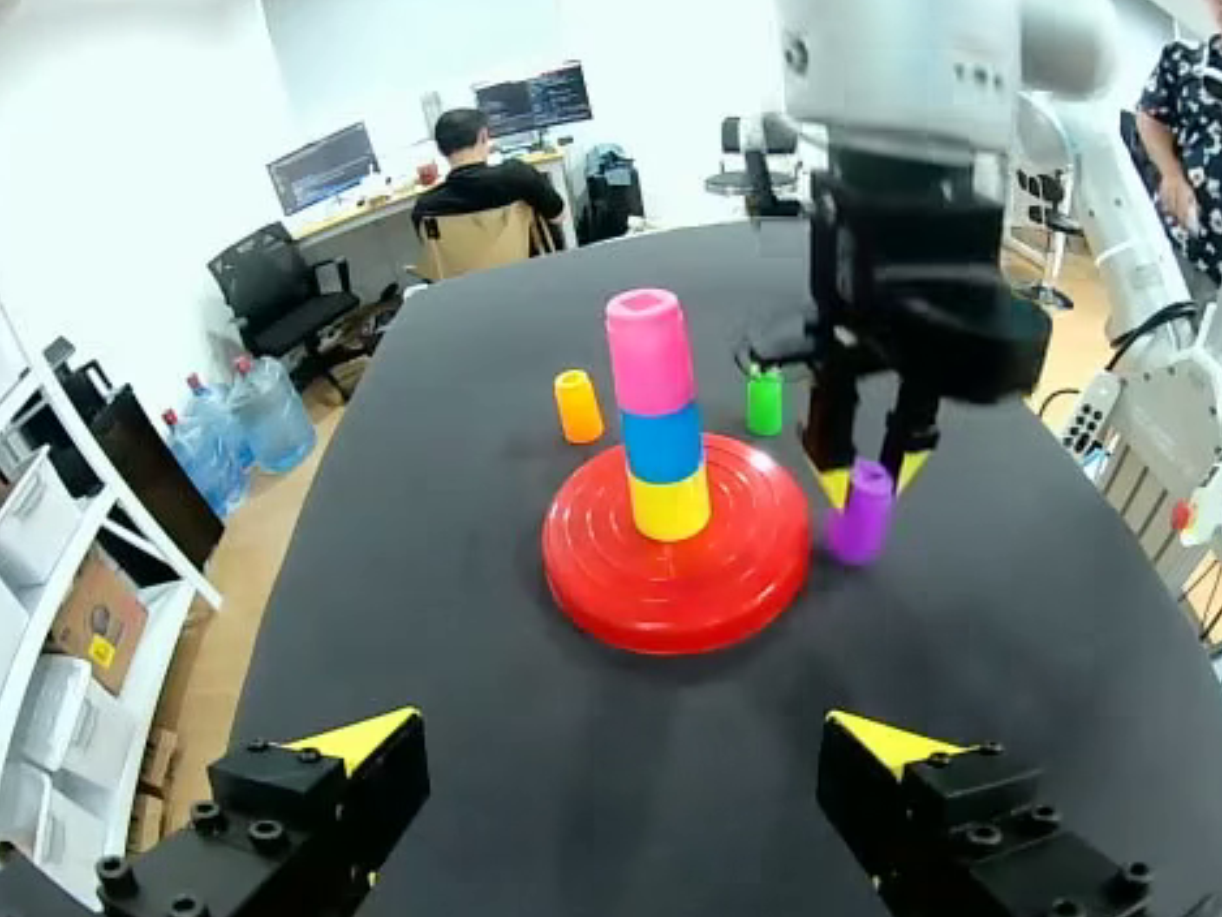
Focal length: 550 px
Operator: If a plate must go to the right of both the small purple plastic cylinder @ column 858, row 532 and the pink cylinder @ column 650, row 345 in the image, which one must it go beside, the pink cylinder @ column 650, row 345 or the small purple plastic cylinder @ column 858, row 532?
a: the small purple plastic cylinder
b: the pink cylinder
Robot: a
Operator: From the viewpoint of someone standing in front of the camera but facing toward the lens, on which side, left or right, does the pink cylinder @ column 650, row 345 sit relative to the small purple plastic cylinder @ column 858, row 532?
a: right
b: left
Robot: a
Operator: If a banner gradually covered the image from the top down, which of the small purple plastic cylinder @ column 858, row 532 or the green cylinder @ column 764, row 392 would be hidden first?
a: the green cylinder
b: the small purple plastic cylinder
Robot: a
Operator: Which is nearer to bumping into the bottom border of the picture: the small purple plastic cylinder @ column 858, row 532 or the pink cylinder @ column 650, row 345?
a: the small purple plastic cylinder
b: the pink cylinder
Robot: a
